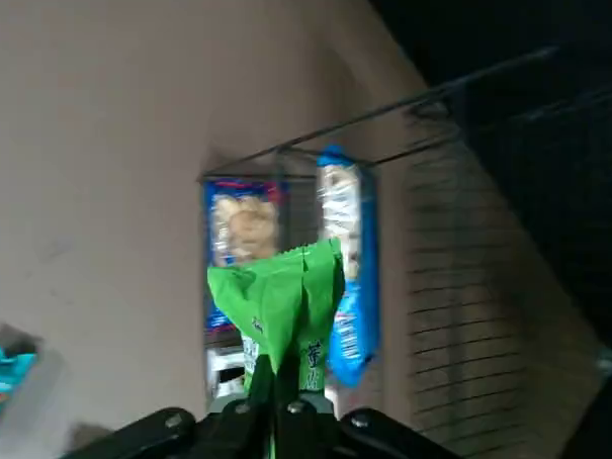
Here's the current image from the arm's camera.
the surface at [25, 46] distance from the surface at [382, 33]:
511 mm.
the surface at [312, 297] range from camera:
146 mm.
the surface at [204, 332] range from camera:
536 mm.
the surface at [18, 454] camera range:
453 mm.
